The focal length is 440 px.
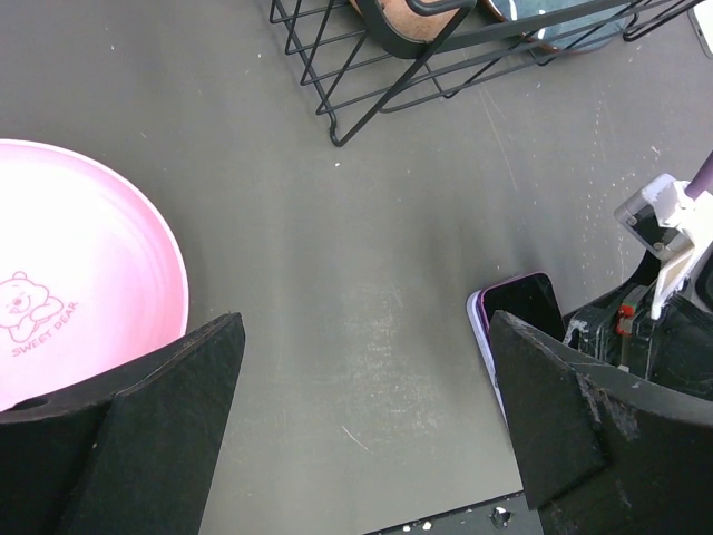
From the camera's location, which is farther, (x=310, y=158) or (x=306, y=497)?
(x=310, y=158)

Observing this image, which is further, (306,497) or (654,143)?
(654,143)

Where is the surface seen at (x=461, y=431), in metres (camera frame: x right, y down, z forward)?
(0.081, 0.134, 0.354)

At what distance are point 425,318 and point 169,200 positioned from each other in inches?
8.44

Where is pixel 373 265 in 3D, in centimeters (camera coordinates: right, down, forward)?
(0.9, -0.2, 35.0)

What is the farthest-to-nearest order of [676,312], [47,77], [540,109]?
[540,109] → [47,77] → [676,312]

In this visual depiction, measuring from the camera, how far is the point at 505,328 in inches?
5.23

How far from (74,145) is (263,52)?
0.510 ft

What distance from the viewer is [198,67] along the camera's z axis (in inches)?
12.84

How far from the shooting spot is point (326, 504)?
31.2 cm

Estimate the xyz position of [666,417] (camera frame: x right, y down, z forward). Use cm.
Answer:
(4.4, 2.1, 6.2)

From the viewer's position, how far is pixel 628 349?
0.905 ft

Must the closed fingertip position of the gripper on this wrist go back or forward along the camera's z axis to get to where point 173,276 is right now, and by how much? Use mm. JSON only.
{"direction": "forward", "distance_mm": 132}

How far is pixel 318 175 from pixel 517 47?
0.686 ft

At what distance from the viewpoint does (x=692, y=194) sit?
241 millimetres

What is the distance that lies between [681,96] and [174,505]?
25.01 inches

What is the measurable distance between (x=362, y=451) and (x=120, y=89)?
317mm

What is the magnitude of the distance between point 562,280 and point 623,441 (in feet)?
1.212

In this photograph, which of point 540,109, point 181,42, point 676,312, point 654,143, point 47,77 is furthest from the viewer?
point 654,143

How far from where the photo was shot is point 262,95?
0.340 metres

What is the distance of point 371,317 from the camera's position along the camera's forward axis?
34.4cm

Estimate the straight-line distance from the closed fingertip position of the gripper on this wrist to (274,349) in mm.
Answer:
184

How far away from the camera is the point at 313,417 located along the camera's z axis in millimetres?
318

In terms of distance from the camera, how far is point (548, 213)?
416mm

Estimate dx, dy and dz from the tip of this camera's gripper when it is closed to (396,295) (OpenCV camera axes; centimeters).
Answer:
(2.6, 0.3, 20.4)

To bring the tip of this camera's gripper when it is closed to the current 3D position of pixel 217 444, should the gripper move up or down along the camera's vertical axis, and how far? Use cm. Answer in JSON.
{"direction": "down", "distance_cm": 3.2}

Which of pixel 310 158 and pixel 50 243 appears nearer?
pixel 50 243
